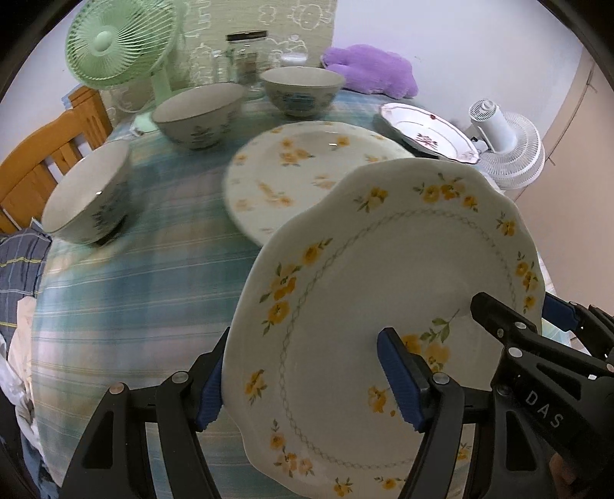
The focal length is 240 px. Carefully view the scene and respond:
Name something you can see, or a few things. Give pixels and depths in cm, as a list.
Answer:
- plate (384,288): 11.5 cm

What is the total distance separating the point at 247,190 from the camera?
0.210 m

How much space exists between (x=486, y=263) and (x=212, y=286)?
0.688ft

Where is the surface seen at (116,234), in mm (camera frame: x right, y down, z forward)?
(-229, -39, 209)

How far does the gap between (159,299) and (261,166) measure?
169 millimetres

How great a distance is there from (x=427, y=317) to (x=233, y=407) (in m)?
0.108

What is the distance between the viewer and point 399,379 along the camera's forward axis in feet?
0.270

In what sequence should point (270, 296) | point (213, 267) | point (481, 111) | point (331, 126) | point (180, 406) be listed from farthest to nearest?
point (481, 111), point (331, 126), point (213, 267), point (270, 296), point (180, 406)

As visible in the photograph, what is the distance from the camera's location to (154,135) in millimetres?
301

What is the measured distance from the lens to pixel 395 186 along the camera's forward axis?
9.7 cm

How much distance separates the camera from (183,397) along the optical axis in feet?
0.206

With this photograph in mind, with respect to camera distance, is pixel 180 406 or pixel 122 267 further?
pixel 122 267

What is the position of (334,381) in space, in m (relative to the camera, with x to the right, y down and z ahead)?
(0.013, 0.057, 0.108)

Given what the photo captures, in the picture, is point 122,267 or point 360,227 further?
point 122,267

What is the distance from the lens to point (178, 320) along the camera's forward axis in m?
0.178

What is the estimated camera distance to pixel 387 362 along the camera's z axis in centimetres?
9.7

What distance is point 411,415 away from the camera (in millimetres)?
65

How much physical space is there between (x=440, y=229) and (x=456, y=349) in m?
0.072
